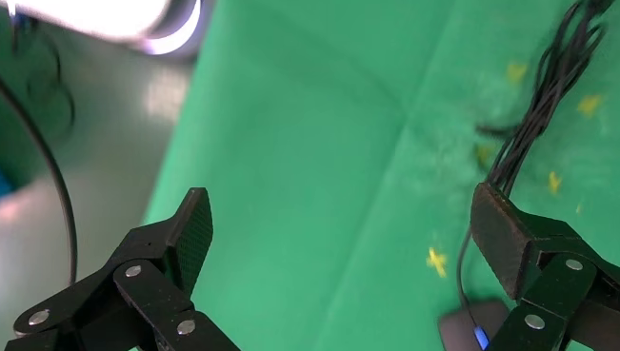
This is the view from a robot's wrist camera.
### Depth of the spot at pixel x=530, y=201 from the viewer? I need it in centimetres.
About 29 centimetres.

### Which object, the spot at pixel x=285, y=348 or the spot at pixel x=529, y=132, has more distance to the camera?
The spot at pixel x=285, y=348.

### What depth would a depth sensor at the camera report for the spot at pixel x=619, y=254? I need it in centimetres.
About 29 centimetres.

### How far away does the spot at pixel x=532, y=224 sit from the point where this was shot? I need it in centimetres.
About 12 centimetres.

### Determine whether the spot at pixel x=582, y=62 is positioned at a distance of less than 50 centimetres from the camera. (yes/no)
Yes.

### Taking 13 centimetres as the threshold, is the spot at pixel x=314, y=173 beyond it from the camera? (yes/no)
Yes.

